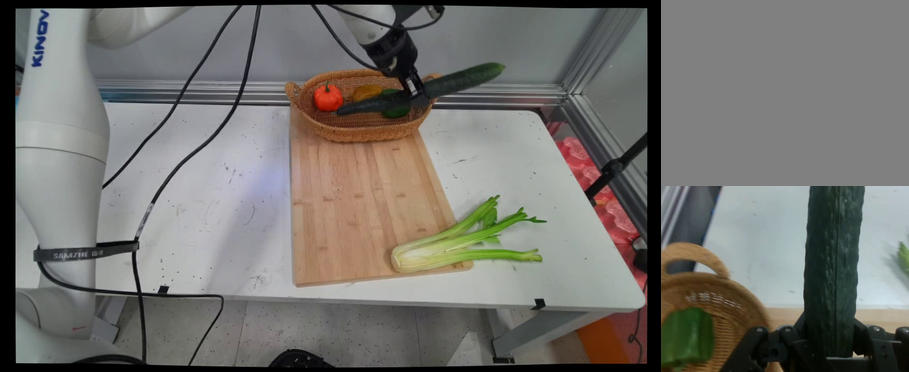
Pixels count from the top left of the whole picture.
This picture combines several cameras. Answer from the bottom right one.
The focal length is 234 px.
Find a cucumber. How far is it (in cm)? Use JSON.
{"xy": [833, 267], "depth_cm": 12.8}
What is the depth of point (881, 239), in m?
0.44
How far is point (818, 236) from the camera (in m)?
0.13
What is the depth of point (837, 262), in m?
0.13
